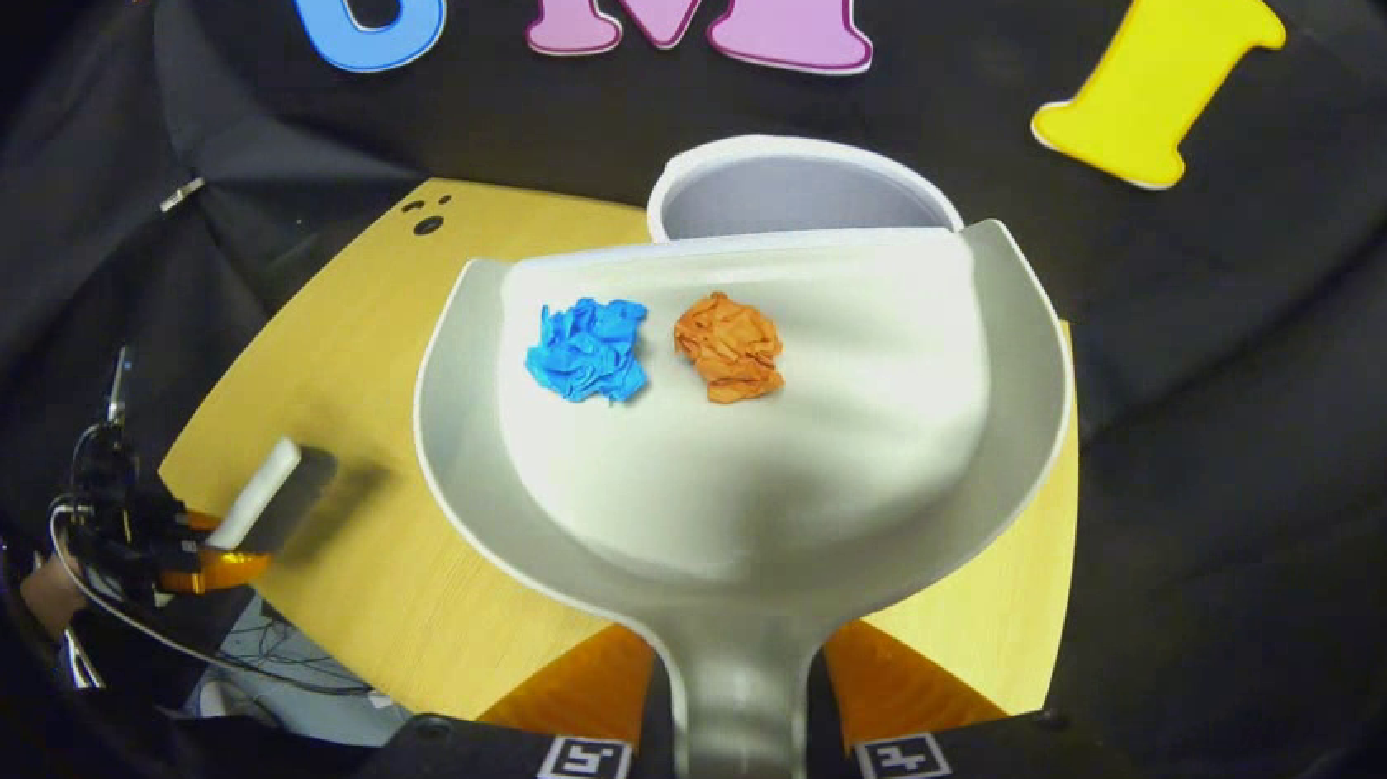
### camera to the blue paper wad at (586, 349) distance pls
0.164 meters.

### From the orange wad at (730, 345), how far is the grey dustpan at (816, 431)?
0.039 meters.

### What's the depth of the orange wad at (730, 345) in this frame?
0.160 meters.

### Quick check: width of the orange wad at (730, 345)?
0.029 meters.

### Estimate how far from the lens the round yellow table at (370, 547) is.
0.291 meters.

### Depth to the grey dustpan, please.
0.154 meters.

